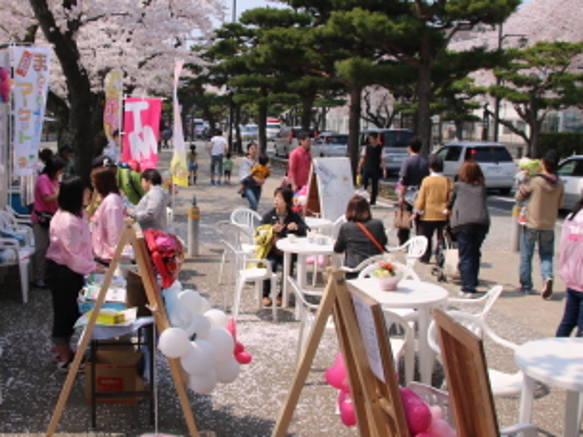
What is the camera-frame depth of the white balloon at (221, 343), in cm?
420.3
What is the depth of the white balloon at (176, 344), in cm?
394.1
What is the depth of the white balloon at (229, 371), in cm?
422.3
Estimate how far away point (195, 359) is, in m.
4.02
